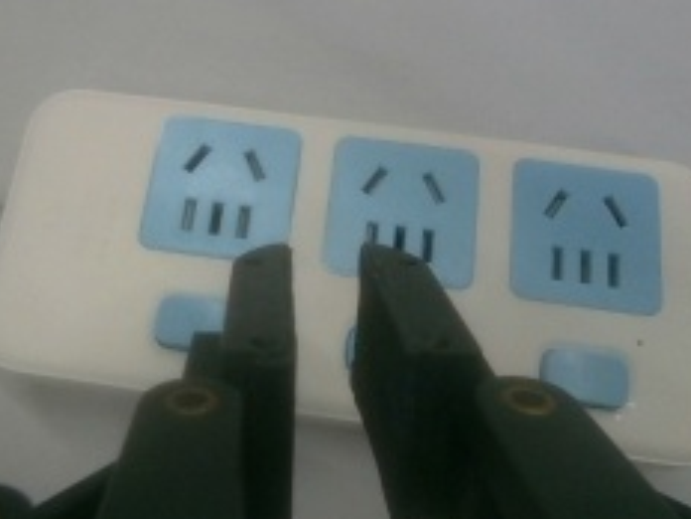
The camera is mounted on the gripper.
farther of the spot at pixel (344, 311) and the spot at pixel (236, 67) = the spot at pixel (236, 67)
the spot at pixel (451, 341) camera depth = 78 mm
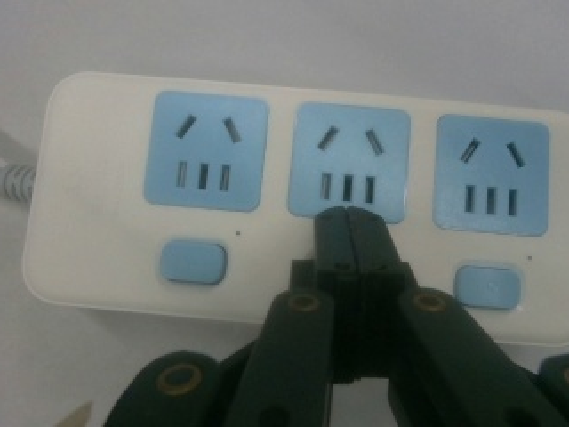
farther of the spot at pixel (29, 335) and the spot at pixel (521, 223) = the spot at pixel (29, 335)
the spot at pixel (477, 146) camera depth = 110 mm
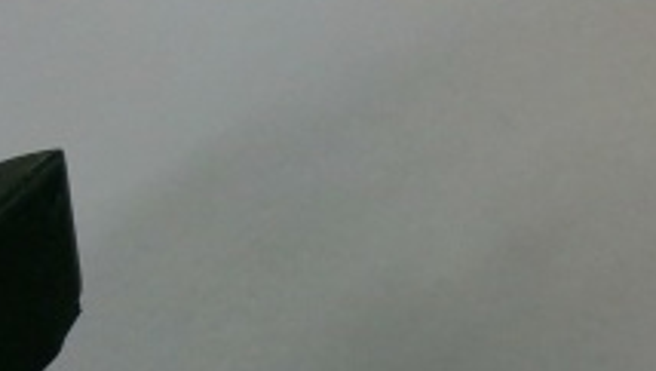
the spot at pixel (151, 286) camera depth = 187 mm
